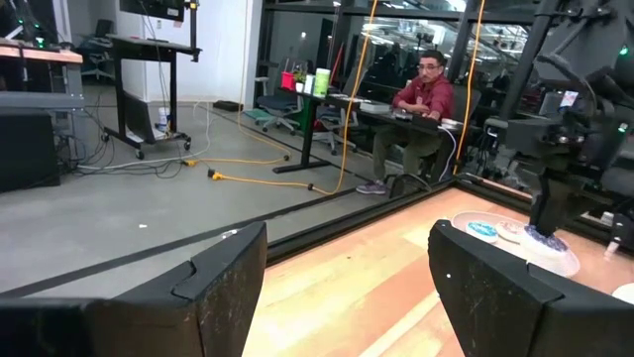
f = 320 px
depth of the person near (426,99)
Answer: Maybe 223 centimeters.
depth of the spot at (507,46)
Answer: Maybe 295 centimeters.
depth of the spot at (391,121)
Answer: Maybe 204 centimeters.
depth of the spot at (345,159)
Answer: Maybe 325 centimeters.
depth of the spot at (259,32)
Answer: Maybe 406 centimeters.
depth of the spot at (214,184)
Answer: Maybe 240 centimeters.
